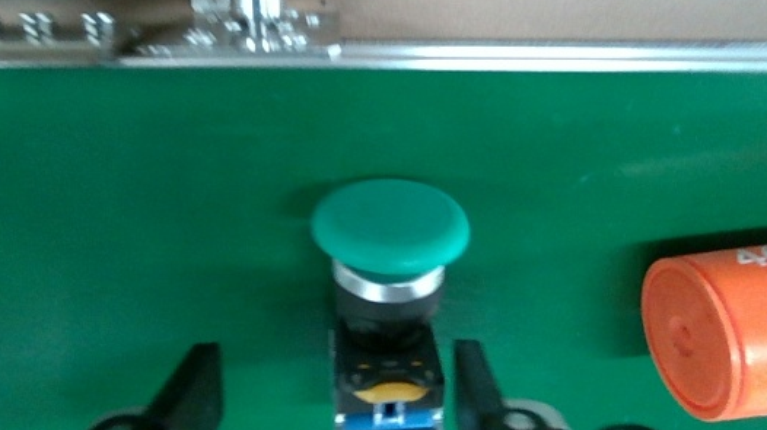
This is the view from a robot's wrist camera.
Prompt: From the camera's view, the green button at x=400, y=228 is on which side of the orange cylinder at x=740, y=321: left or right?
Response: left

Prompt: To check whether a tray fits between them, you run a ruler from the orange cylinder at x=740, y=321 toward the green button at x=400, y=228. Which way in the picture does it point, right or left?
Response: left

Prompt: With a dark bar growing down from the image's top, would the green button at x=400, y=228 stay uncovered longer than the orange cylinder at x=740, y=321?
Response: no

